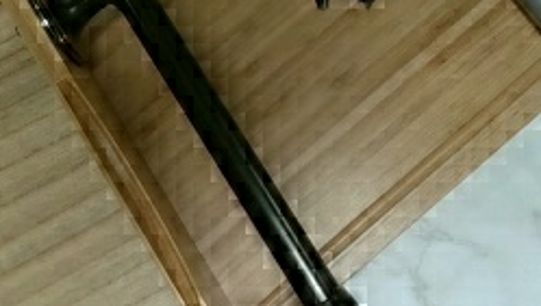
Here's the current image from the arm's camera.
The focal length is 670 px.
How far away does the long dark bar handle @ (x=220, y=139) sit from the point where this was shot? Use mm. Roughly is fine. Leave out the unit.
373

Where in the image can you see the bamboo cutting board?
(x=350, y=107)

